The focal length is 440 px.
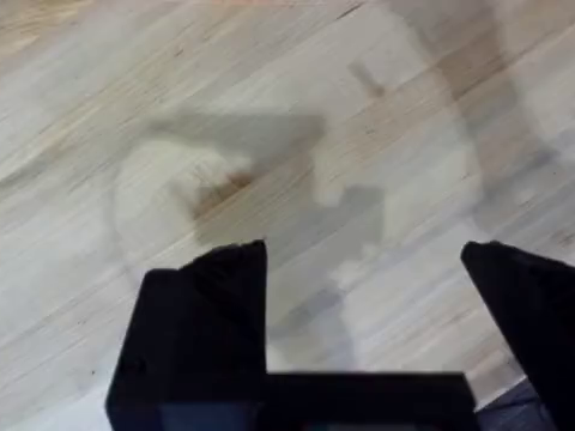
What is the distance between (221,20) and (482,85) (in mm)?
280

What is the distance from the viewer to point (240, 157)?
1.465 ft

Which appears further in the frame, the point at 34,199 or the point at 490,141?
the point at 490,141

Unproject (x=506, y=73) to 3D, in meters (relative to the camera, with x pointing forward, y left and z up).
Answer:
(0.475, -0.230, 0.150)

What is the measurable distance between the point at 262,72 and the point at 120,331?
30.5cm

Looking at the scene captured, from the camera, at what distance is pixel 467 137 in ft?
1.561

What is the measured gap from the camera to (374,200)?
46.9 cm

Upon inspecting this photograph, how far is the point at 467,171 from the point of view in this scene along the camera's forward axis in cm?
48.0

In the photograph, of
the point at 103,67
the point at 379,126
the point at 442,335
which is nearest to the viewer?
the point at 103,67

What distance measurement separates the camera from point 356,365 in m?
0.484

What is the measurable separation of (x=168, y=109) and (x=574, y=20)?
43.6 centimetres

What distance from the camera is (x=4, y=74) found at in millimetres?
410

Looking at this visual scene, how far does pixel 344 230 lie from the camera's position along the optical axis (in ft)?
1.536

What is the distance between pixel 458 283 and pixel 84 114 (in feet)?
1.415

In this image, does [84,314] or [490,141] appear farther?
[490,141]

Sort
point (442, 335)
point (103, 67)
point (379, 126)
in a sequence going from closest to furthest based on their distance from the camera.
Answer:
1. point (103, 67)
2. point (379, 126)
3. point (442, 335)

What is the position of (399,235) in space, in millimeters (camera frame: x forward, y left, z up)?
(477, -120, -21)

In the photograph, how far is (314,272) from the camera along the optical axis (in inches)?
18.44

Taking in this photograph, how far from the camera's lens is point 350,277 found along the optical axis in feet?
1.556

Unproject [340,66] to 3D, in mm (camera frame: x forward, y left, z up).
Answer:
(451, -54, 152)

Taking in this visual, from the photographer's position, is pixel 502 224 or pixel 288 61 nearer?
pixel 288 61

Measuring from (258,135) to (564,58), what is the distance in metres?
0.338

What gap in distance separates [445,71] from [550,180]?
0.554 feet
